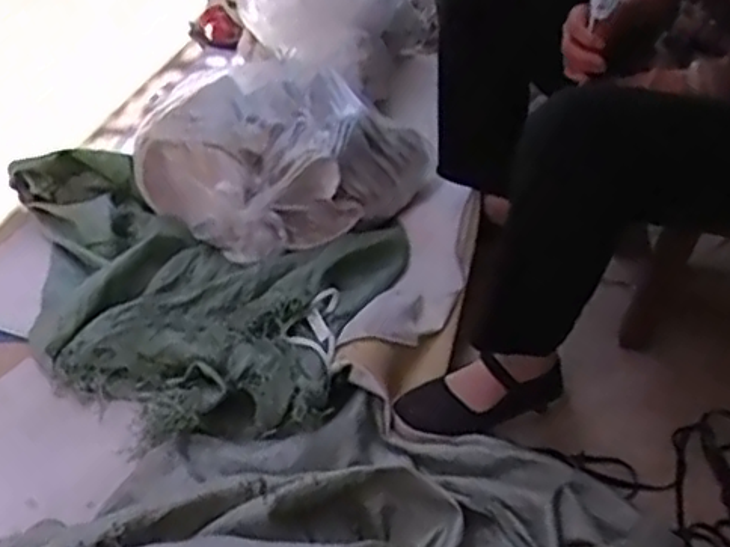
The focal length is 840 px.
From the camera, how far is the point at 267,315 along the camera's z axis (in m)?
1.120

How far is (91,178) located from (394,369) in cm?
62.2

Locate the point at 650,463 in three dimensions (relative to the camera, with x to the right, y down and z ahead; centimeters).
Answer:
(35.0, 23.3, 104.5)

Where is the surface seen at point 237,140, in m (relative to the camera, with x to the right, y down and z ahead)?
(-0.199, -0.207, 1.307)

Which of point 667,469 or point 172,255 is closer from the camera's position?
point 667,469

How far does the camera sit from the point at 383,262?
1339 millimetres

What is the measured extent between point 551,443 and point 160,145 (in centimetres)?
73.7

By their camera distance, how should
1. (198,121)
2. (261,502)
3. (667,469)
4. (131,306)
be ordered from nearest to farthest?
(261,502) < (667,469) < (131,306) < (198,121)

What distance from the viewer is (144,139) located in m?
1.362

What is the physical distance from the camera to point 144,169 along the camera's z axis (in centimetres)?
139.2

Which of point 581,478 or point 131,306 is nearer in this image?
point 581,478

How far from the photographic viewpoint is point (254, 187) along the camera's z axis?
129.9 centimetres

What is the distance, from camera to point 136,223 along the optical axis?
1.368m

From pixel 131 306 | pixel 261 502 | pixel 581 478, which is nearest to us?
pixel 261 502

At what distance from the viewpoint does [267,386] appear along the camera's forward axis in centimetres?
102.2

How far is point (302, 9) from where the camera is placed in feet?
5.818

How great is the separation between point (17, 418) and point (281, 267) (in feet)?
1.367

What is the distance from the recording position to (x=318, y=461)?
3.220 ft

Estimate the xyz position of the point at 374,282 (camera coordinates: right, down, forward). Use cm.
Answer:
(1.4, 1.3, 124.5)

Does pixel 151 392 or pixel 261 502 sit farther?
pixel 151 392

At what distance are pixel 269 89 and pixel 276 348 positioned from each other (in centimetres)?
52.1

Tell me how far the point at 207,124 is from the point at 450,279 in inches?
17.73

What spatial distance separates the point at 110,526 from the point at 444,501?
333 mm
